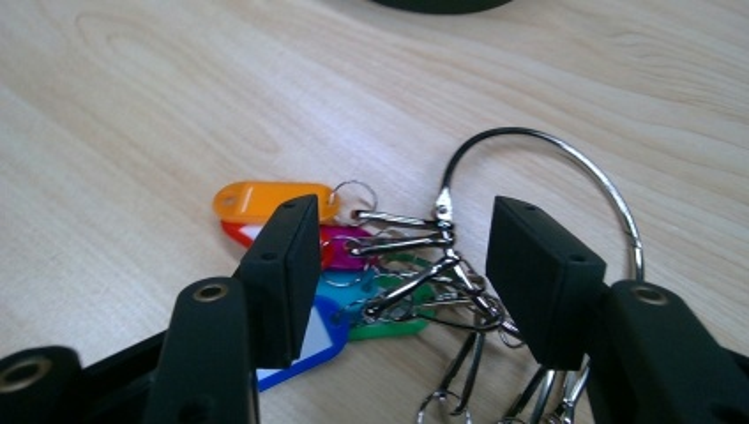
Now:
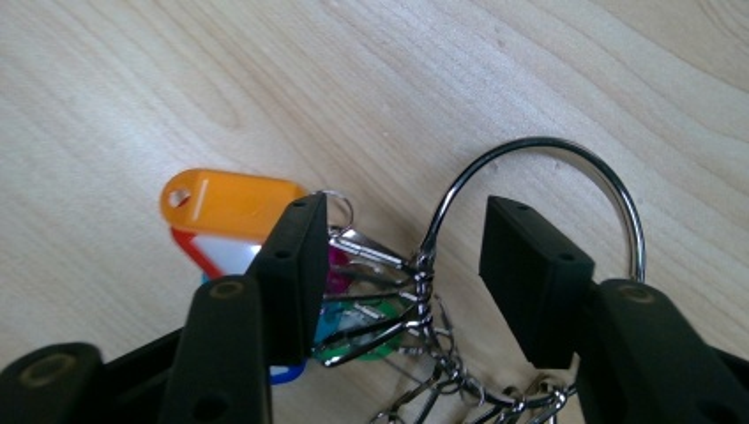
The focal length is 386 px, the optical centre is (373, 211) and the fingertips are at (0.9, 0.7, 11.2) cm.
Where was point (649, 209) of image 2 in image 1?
[617, 179]
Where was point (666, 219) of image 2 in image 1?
[634, 185]
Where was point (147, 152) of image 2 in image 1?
[202, 175]
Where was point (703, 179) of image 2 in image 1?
[649, 154]
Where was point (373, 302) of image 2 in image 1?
[407, 255]
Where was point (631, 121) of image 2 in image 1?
[577, 120]
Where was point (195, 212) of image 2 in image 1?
[242, 208]
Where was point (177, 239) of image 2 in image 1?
[226, 229]
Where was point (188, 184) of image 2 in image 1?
[235, 191]
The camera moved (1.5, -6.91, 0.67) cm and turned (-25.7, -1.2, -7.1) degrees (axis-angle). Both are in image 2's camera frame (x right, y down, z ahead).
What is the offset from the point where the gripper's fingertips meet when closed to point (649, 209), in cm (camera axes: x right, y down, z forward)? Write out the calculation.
Match in image 1: (617, 179)
Lens distortion: small
Corrected for the turn = (617, 179) rotated by (25.7, 1.2, 7.1) degrees = (677, 22)
Disparity in y = 22 - 209 = -187 px
Pixels from centre = 22 - 211 = -189 px
Depth = (focal length × move down - pixels from centre × move ahead) / disparity = (386 × (-6.91) - (-189) × 0.67) / (-187) = (-2667.26 - (-126.63)) / (-187) = -2540.63 / (-187) = 13.6 cm
Right of the camera = (x - centre x) × depth / focal length = (649 - 373) × 13.6 / 386 = 9.7 cm
Down from the camera = (y - centre y) × depth / focal length = (209 - 211) × 13.6 / 386 = -0.1 cm
From the fingertips = (right, down, depth) - fingertips = (9.7, -0.1, 13.6) - (0.9, 0.7, 11.2) = (8.8, -0.8, 2.4) cm
Between the fingers? no
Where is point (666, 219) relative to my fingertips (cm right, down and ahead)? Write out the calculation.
Match in image 1: (634, 185)
Lens distortion: small
Corrected for the turn = (634, 185) rotated by (25.7, 1.2, 7.1) degrees = (693, 32)
Disparity in y = 32 - 219 = -187 px
Pixels from centre = 32 - 211 = -179 px
Depth = (focal length × move down - pixels from centre × move ahead) / disparity = (386 × (-6.91) - (-179) × 0.67) / (-187) = (-2667.26 - (-119.93)) / (-187) = -2547.33 / (-187) = 13.6 cm
Right of the camera ≈ 10.5 cm
Down from the camera ≈ 0.3 cm
From the fingertips = (right, down, depth) - fingertips = (10.5, 0.3, 13.6) - (0.9, 0.7, 11.2) = (9.6, -0.4, 2.4) cm
Between the fingers? no
